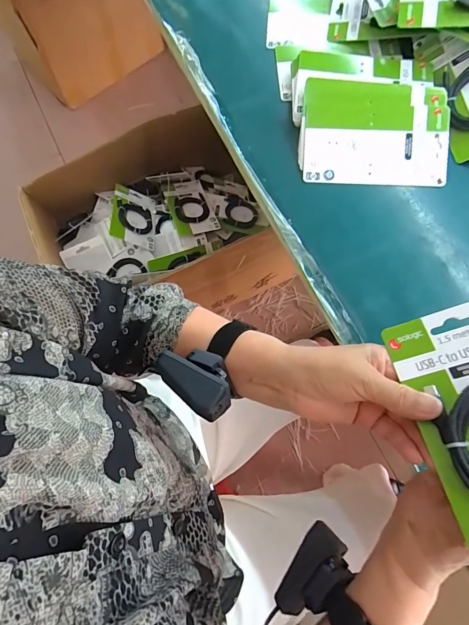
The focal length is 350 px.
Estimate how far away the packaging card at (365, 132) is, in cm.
46.3
